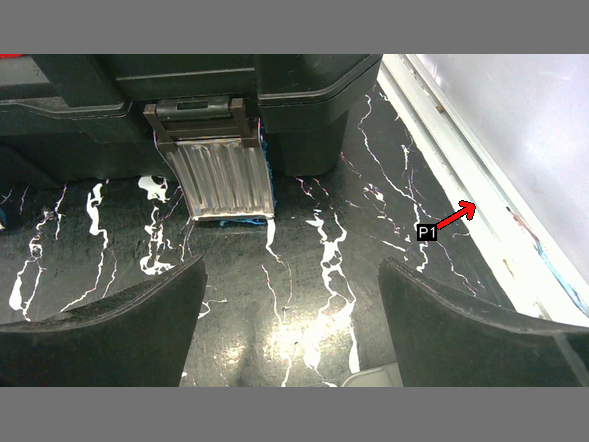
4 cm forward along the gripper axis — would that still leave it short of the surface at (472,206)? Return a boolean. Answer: true
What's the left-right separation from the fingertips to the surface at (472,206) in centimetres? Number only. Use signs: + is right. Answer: +15.2
